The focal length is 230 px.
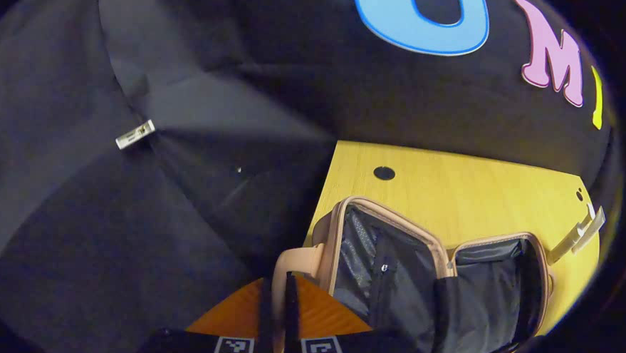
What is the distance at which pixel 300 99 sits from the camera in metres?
0.530

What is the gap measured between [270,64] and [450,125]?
461 mm

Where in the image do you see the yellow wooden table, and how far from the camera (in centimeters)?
(466, 185), 50.9 centimeters

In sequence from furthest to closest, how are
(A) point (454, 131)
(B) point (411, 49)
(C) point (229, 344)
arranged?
(A) point (454, 131) > (B) point (411, 49) > (C) point (229, 344)

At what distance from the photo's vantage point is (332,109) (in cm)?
54.7

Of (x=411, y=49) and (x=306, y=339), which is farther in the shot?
(x=411, y=49)

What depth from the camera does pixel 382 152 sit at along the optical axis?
617 mm

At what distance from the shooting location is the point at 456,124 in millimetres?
484

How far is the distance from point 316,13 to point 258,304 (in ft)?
1.548

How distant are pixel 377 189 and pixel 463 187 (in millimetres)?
248

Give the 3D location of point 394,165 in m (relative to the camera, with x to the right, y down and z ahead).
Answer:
(0.215, -0.031, 0.579)

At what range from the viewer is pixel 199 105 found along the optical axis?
0.446m

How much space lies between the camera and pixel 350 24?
33.5 centimetres

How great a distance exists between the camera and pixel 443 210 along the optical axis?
1.539 feet

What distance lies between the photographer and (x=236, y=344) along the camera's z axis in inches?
2.42

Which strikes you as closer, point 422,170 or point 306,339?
point 306,339

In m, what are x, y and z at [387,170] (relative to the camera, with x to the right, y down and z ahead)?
(0.191, -0.016, 0.567)

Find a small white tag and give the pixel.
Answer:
(137, 135)

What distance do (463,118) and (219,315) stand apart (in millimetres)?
609
